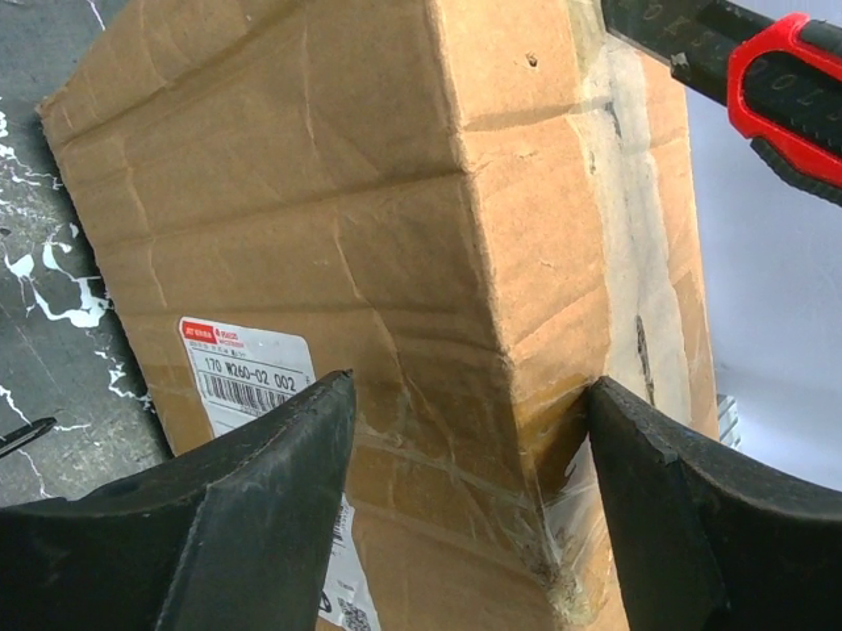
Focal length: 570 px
<question>Sideways direction to move the gripper away from the box at pixel (378,178)?</question>
<answer>Right</answer>
<question>Where the white label at pixel (249,362) currently is, that's where the box at pixel (378,178) should go; what's the move in the camera's left/right, up/down and forward/back directions? I need it in cm.</question>
<answer>5.3 cm left / 4.4 cm down / 6.2 cm forward</answer>
